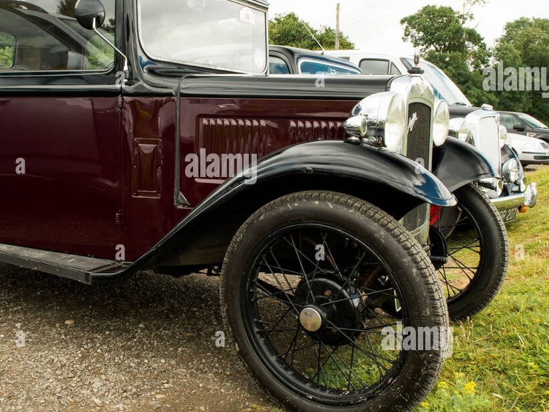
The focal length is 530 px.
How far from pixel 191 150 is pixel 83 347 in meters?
1.25

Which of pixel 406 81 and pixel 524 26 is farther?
pixel 524 26

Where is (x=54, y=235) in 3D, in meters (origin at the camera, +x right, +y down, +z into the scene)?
(-1.28, 0.17, 2.96)

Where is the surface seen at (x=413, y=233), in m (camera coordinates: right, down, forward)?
(0.68, 0.13, 2.70)

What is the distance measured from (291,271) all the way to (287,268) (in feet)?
0.58

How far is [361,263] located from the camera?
2.31 metres

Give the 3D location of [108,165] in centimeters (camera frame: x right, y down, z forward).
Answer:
(-88, -22, 273)

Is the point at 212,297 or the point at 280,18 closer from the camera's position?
the point at 212,297

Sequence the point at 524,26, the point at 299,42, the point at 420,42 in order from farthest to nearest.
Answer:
the point at 524,26
the point at 420,42
the point at 299,42

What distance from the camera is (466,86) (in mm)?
35221

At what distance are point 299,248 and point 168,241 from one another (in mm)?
625

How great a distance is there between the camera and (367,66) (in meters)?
7.22

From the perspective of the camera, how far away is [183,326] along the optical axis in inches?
126

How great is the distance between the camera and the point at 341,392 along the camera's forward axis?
222 cm

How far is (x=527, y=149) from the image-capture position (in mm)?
12086

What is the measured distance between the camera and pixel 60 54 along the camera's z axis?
284 cm

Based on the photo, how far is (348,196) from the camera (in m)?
2.12

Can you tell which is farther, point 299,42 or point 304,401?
point 299,42

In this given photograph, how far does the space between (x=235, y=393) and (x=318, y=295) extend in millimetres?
665

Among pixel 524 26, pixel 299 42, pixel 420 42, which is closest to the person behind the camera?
pixel 299 42

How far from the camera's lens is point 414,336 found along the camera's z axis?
197 cm

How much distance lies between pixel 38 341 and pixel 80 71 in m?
1.52

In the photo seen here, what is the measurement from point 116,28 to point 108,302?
5.94 ft
